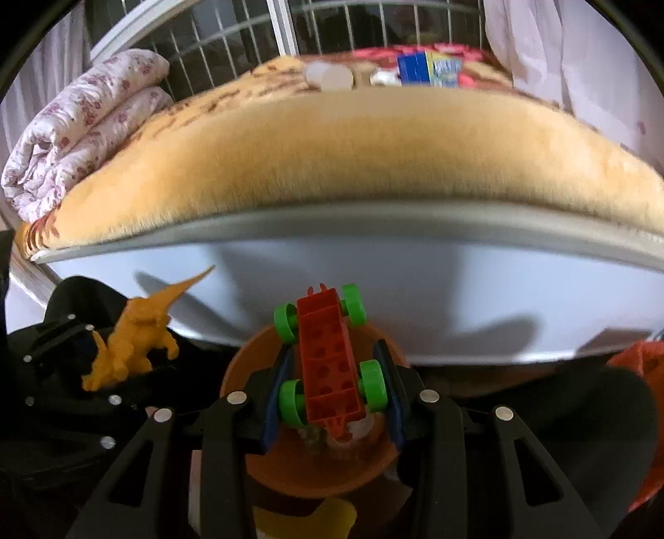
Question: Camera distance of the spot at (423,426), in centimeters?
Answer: Around 6.6cm

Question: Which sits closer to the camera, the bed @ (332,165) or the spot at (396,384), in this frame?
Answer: The spot at (396,384)

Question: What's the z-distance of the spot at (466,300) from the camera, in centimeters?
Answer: Around 27.3cm

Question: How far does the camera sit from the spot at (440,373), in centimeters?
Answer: Around 46.6cm

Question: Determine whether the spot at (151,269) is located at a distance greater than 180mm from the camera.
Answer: Yep

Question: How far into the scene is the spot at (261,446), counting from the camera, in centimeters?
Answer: Around 6.4cm

